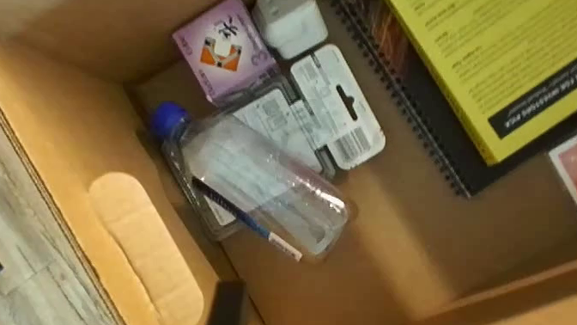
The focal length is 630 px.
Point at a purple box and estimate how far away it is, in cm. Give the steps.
Location: (225, 47)
Endpoints: (203, 12), (247, 88)
Size in the image = √((247 - 203)² + (88 - 12)²) = 88 px
Real size ≈ 6.7 cm
Distance = focal length × real size / size in the image = 630 × 6.7 / 88 = 48.0 cm
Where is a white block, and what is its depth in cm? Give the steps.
Location: (290, 18)
Endpoints: (261, 34), (318, 5)
Size in the image = √((318 - 261)² + (34 - 5)²) = 64 px
Real size ≈ 5.0 cm
Distance = focal length × real size / size in the image = 630 × 5.0 / 64 = 49.2 cm
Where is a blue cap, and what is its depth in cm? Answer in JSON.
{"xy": [169, 119], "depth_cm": 49.7}
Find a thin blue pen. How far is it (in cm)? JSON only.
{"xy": [245, 217], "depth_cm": 54.0}
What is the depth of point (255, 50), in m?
0.493
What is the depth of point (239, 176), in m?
0.544
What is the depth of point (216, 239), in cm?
55.2
